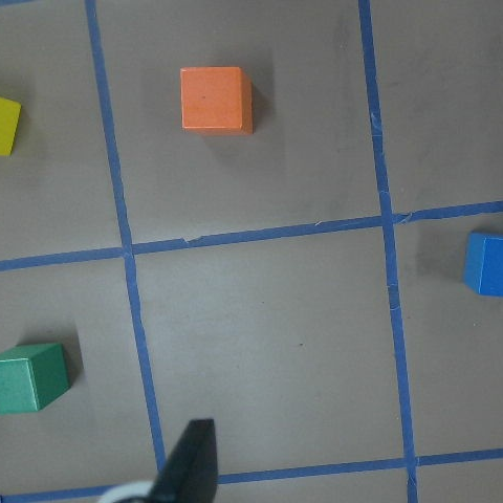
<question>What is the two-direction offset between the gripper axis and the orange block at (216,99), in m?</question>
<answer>left by 0.100, up by 0.154</answer>
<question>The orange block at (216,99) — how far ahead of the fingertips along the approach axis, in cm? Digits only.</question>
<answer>24.9</answer>
